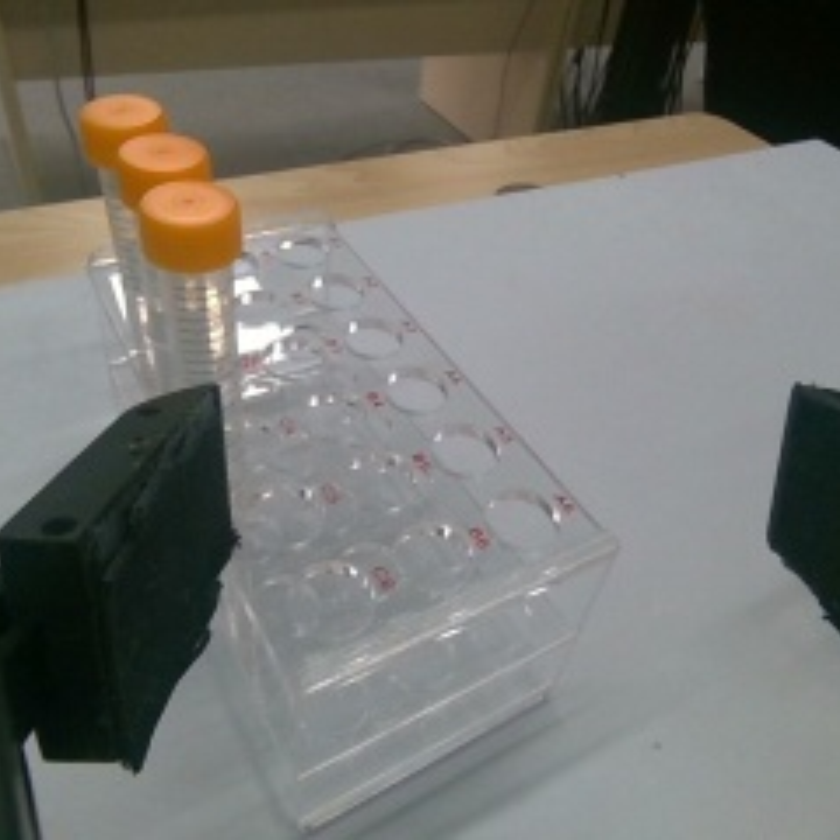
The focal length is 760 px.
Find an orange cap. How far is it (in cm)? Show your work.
Pixel: (190, 208)
Endpoints: (141, 227), (239, 227)
Size in pixels = 239 - 141 = 98 px
Actual size ≈ 2.0 cm
Depth = focal length · actual size / size in pixels = 760 · 2.0 / 98 = 15.5 cm
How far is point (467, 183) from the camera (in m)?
0.488
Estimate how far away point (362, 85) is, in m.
2.310
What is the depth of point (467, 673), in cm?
18.0
